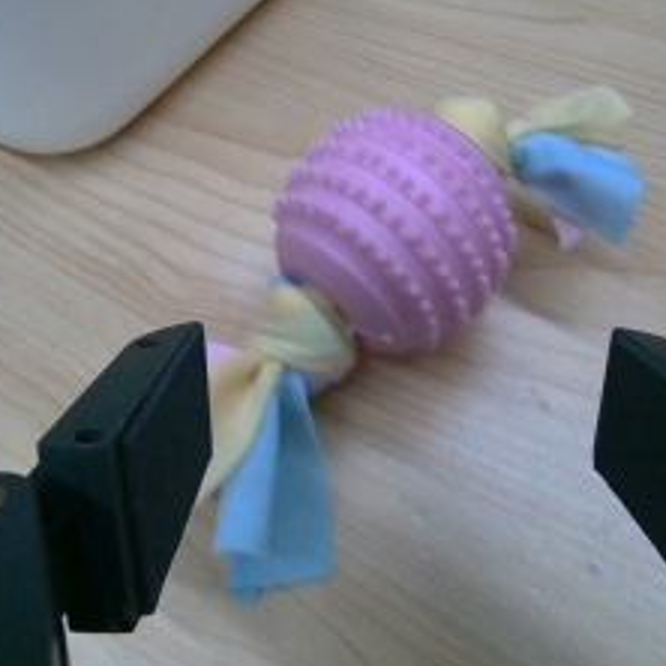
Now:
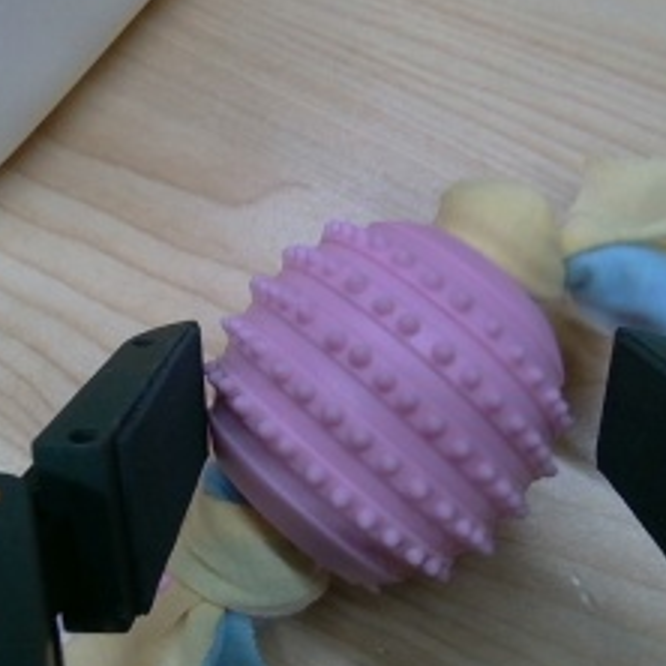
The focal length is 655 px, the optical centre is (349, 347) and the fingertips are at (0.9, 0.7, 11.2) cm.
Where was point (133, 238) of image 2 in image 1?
[213, 176]
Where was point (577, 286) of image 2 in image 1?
[519, 162]
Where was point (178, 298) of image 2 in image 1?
[245, 214]
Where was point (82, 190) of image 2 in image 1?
[178, 148]
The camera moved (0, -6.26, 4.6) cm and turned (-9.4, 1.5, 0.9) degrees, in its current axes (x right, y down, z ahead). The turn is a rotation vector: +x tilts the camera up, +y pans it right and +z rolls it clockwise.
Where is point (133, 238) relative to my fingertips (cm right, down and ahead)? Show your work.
Match in image 1: (213, 176)
Lens distortion: small
Corrected for the turn = (213, 176) rotated by (9.4, -1.5, -0.9) degrees = (183, 56)
Disparity in y = 56 - 238 = -182 px
Pixels from centre = 56 - 347 = -291 px
Depth = (focal length * move down - pixels from centre * move ahead) / disparity = (655 * (-6.26) - (-291) * 4.6) / (-182) = (-4100.3 - (-1338.6)) / (-182) = -2761.7 / (-182) = 15.2 cm
Right of the camera = (x - centre x) * depth / focal length = (133 - 349) * 15.2 / 655 = -5.0 cm
Down from the camera = (y - centre y) * depth / focal length = (238 - 347) * 15.2 / 655 = -2.5 cm
Offset = (right, down, depth) - fingertips = (-5.0, -2.5, 15.2) - (0.9, 0.7, 11.2) = (-5.9, -3.2, 4.0) cm
Is that point where the fingertips would close? no
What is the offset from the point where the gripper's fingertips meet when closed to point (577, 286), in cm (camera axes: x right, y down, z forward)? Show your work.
Match in image 1: (519, 162)
Lens distortion: small
Corrected for the turn = (519, 162) rotated by (9.4, -1.5, -0.9) degrees = (507, 38)
Disparity in y = 38 - 286 = -248 px
Pixels from centre = 38 - 347 = -309 px
Depth = (focal length * move down - pixels from centre * move ahead) / disparity = (655 * (-6.26) - (-309) * 4.6) / (-248) = (-4100.3 - (-1421.4)) / (-248) = -2678.9 / (-248) = 10.8 cm
Right of the camera = (x - centre x) * depth / focal length = (577 - 349) * 10.8 / 655 = 3.8 cm
Down from the camera = (y - centre y) * depth / focal length = (286 - 347) * 10.8 / 655 = -1.0 cm
Offset = (right, down, depth) - fingertips = (3.8, -1.0, 10.8) - (0.9, 0.7, 11.2) = (2.9, -1.7, -0.4) cm
Is that point where the fingertips would close? maybe
